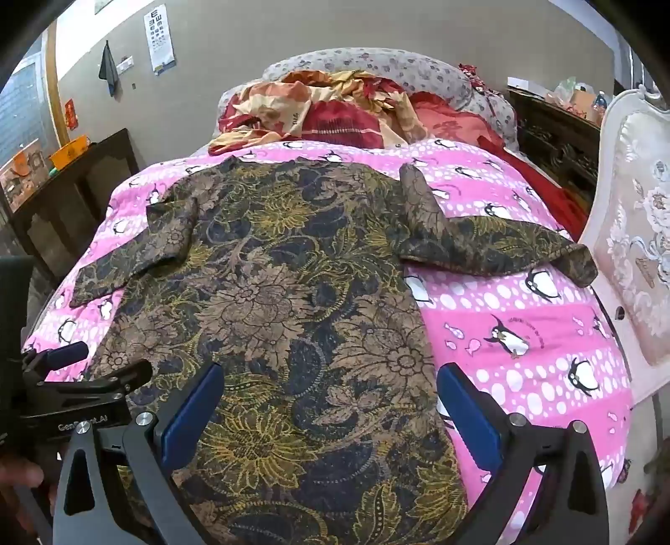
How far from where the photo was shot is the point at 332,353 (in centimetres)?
22.9

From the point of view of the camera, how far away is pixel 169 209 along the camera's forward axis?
0.398m

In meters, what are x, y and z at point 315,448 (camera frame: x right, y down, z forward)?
(-0.012, 0.125, 0.171)

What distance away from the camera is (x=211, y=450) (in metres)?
0.162

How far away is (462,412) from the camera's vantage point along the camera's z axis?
79mm

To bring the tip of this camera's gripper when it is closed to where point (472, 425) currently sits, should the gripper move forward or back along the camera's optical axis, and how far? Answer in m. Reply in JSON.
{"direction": "back", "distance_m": 0.057}

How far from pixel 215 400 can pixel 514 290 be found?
0.326 meters

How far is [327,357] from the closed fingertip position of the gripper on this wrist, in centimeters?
10.2

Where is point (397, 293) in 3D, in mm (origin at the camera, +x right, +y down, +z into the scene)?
(70, 6, 264)

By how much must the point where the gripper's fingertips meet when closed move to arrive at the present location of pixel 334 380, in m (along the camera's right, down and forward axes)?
(0.002, 0.043, 0.083)

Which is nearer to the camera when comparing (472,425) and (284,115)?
(472,425)

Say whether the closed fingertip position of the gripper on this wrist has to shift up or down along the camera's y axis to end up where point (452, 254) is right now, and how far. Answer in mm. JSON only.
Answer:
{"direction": "up", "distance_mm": 74}

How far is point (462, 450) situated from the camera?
0.526ft

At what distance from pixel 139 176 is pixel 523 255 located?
0.805m

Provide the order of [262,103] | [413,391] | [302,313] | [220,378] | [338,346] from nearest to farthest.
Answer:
[220,378]
[413,391]
[338,346]
[302,313]
[262,103]

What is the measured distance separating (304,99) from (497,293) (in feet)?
2.730

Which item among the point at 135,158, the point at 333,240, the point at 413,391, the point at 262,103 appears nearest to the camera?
the point at 413,391

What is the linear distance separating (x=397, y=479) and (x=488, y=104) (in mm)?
1232

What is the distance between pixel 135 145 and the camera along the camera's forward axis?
123.7 centimetres

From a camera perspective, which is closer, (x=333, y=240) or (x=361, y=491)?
(x=361, y=491)

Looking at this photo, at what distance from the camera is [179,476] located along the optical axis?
0.448ft

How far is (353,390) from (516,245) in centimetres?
28.2

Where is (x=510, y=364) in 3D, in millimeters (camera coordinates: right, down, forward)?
(183, 79, 207)

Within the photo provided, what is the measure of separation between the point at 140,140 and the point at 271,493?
6.782ft

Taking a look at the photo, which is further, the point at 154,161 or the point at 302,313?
the point at 154,161

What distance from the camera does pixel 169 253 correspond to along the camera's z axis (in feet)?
1.065

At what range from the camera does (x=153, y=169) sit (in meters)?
0.506
